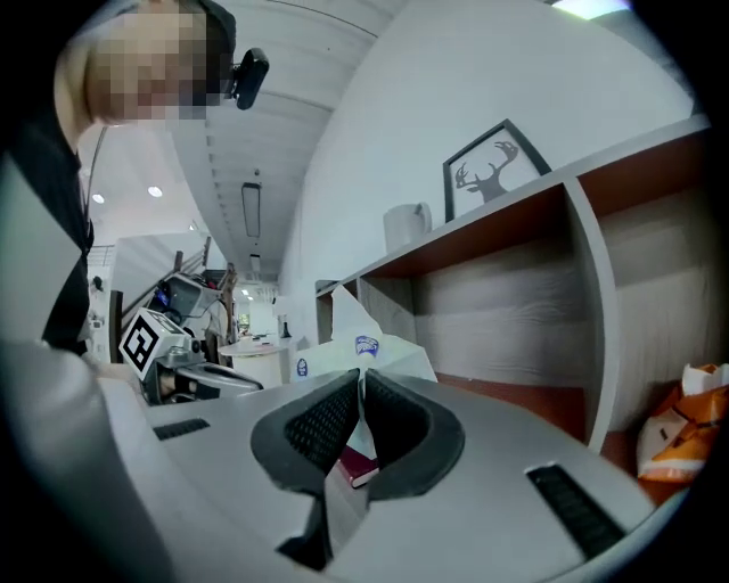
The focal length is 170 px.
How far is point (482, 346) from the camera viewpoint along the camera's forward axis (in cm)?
24.0

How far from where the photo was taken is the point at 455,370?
0.278 metres

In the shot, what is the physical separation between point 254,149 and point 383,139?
1.727m

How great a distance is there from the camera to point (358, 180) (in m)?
0.609

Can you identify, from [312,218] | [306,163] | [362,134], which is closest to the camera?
[362,134]

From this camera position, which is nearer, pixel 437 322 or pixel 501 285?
pixel 501 285

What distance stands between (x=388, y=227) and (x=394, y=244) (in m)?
0.036

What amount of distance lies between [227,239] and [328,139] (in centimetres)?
296.1

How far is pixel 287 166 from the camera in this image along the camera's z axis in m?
1.625

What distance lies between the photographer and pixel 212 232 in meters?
2.236

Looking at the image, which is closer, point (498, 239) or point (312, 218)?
point (498, 239)

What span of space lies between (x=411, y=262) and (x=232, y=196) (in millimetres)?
2745

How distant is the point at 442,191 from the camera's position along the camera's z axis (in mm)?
297

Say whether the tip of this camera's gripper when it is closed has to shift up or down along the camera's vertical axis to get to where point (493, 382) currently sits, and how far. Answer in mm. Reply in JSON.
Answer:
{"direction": "down", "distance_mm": 95}

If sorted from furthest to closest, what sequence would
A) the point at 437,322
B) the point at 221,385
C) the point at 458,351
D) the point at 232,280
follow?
the point at 232,280 → the point at 437,322 → the point at 458,351 → the point at 221,385

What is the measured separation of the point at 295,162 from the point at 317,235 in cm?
124.7

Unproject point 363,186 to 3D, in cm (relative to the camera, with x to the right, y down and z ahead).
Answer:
(-0.3, -36.8, 56.7)

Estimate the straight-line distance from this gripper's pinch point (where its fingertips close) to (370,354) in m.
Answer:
0.014

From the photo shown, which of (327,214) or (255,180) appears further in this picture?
(255,180)

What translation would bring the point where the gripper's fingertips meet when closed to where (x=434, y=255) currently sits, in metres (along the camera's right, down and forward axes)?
(0.105, -0.099, 0.124)

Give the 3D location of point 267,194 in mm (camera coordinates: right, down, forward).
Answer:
(-1318, -1267, 1969)

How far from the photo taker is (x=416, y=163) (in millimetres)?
353

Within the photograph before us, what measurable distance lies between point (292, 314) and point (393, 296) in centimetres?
133.2

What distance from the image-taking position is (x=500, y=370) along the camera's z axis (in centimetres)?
20.8

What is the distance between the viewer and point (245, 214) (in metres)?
1.808

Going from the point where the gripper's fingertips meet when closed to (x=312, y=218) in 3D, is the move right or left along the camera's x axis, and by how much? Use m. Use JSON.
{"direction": "left", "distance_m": 0.391}

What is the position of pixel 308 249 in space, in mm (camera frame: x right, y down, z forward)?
(-442, -297, 1286)
